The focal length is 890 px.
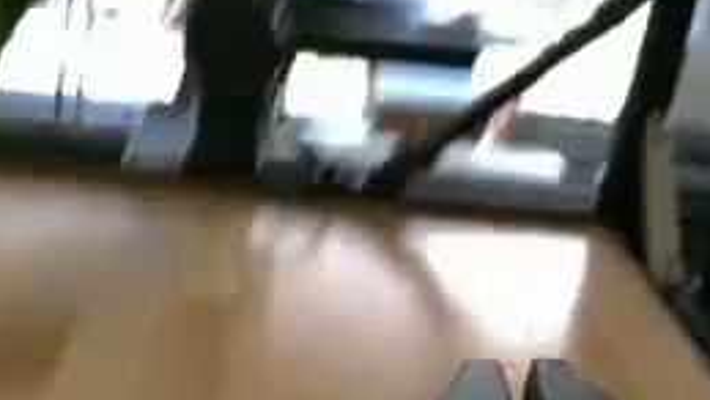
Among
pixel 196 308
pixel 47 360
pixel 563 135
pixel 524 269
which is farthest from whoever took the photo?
pixel 563 135

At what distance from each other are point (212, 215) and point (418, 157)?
0.191 m

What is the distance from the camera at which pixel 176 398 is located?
50.5 centimetres

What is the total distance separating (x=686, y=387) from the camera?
58.3 cm

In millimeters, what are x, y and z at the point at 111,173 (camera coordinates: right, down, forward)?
(-208, -21, 789)

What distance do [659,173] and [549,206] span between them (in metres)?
0.110

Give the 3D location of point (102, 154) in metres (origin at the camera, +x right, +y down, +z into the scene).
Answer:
(-0.215, -0.038, 0.793)

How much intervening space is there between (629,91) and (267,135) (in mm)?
324

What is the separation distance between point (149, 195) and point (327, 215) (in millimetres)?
148

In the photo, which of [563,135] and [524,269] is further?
[563,135]

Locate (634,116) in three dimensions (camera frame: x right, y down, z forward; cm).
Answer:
(25.3, -7.5, 78.5)

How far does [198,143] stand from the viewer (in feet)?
2.609

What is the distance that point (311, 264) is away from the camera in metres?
0.677

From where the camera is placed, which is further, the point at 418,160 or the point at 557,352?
the point at 418,160

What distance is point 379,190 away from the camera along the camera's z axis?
81.0 cm

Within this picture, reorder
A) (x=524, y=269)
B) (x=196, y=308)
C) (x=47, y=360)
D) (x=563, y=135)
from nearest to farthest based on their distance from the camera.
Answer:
(x=47, y=360)
(x=196, y=308)
(x=524, y=269)
(x=563, y=135)

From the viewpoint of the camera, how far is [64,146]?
0.793 metres

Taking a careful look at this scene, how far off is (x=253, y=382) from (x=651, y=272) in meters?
0.387

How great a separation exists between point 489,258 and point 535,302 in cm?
7.4

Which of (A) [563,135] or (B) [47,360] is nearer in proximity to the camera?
(B) [47,360]

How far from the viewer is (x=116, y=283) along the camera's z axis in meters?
0.615

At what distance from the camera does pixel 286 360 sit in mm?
554

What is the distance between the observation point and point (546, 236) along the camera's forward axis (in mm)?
791
